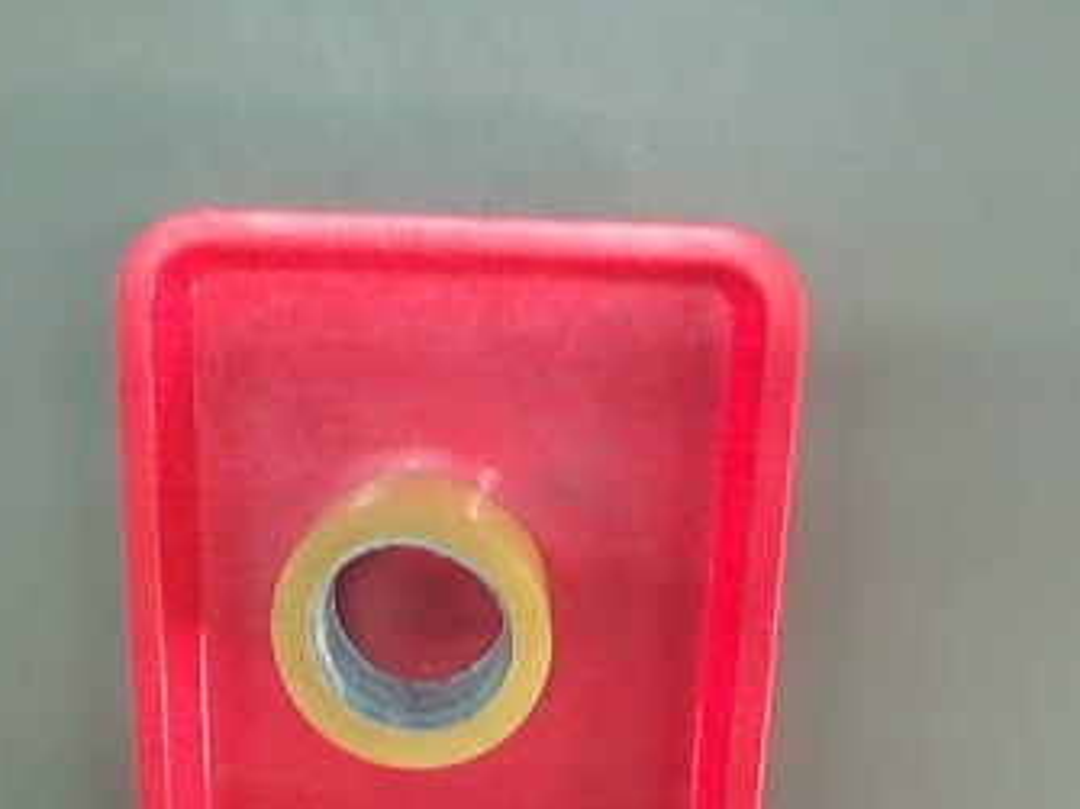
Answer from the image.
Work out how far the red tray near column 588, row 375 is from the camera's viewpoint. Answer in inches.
I'd say 20.2in.
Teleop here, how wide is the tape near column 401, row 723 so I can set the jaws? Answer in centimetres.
Best guess: 10.8cm.
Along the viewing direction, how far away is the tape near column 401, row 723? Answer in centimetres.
50.8cm, roughly.
